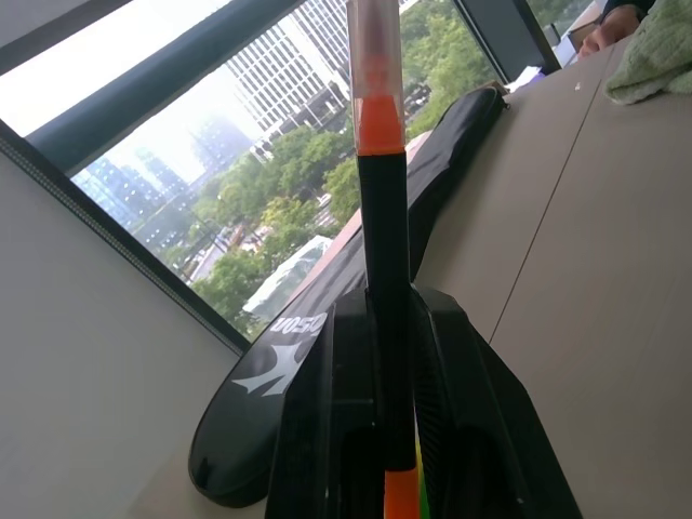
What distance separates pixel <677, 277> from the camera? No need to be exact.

0.23 m

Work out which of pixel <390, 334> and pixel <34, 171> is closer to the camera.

pixel <390, 334>

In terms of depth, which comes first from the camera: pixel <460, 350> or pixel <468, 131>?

pixel <460, 350>

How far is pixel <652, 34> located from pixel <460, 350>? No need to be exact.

0.45 m

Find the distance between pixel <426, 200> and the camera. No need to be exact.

0.50 m

